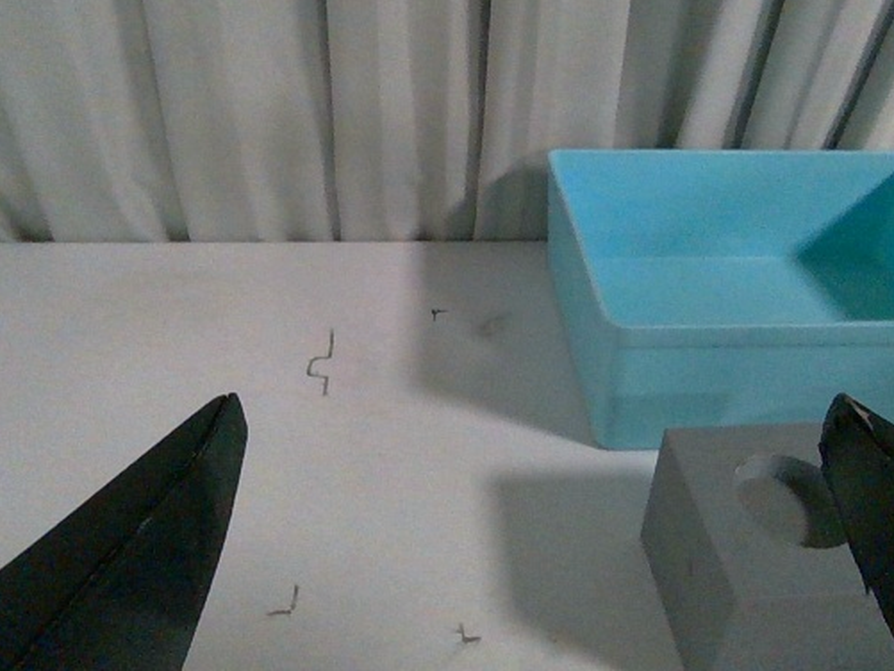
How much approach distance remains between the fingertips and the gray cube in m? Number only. 0.114
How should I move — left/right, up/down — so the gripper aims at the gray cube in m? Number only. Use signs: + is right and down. +0.108, +0.174
